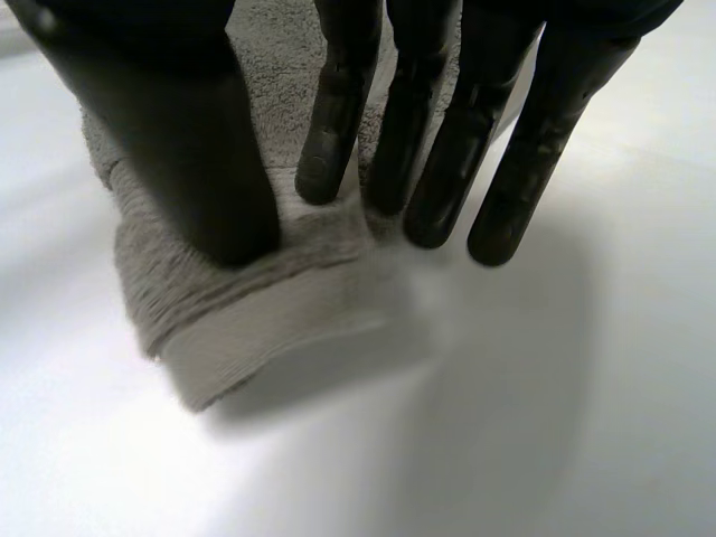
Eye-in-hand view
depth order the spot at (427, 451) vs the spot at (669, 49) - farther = spot at (669, 49)
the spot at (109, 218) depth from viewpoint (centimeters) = 18.4
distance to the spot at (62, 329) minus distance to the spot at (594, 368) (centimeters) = 2.4
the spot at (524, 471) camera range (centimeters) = 11.8
